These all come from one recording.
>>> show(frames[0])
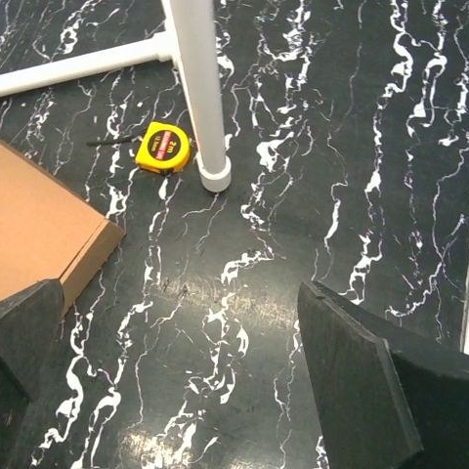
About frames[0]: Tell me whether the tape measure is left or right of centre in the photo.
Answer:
left
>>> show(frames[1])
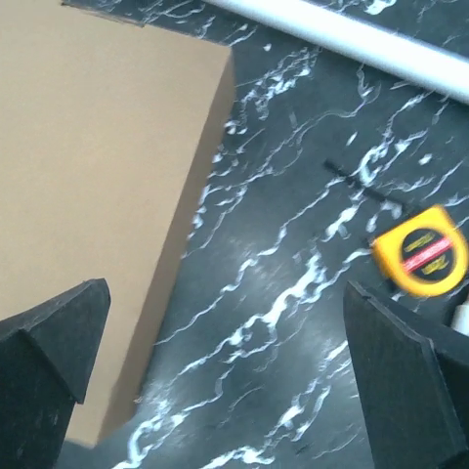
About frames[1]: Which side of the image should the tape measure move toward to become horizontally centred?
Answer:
left
